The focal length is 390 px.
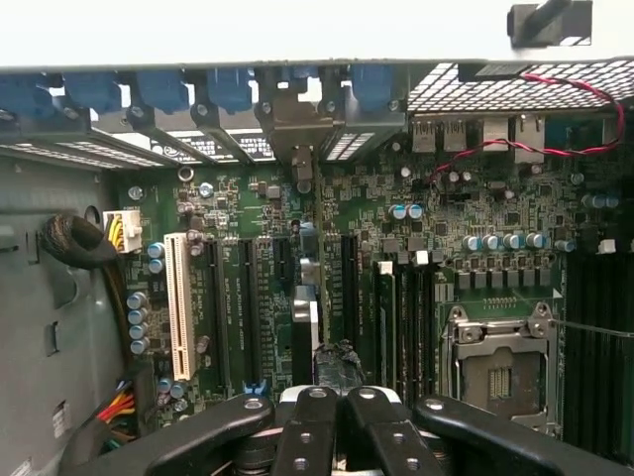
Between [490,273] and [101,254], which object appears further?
[490,273]

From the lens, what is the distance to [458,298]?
0.244m

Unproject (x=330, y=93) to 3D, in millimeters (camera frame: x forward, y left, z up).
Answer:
(125, -5, 48)

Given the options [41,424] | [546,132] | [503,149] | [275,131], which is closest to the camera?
[275,131]

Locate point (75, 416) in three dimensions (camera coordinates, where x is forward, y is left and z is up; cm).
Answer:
(19.2, 12.0, -8.6)

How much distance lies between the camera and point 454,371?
0.246m

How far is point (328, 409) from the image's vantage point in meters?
0.100

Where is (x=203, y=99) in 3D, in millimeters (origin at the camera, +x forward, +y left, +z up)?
(121, 35, 44)

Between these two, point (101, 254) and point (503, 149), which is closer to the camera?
point (101, 254)

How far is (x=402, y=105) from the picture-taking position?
0.415ft

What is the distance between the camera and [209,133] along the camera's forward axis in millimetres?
133

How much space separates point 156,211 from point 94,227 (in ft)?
0.127

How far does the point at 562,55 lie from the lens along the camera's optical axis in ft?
0.287

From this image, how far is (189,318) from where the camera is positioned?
0.233 metres

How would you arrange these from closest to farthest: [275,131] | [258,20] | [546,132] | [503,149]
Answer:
[258,20] < [275,131] < [503,149] < [546,132]

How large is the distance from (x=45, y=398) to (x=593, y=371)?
1.024 feet

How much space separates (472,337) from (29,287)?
0.236 metres

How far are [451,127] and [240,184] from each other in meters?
0.126

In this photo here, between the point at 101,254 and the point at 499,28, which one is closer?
the point at 499,28

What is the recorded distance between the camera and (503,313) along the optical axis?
0.808 ft

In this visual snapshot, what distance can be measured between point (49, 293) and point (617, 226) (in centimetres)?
32.1

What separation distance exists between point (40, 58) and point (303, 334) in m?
0.127

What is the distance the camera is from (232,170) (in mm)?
232
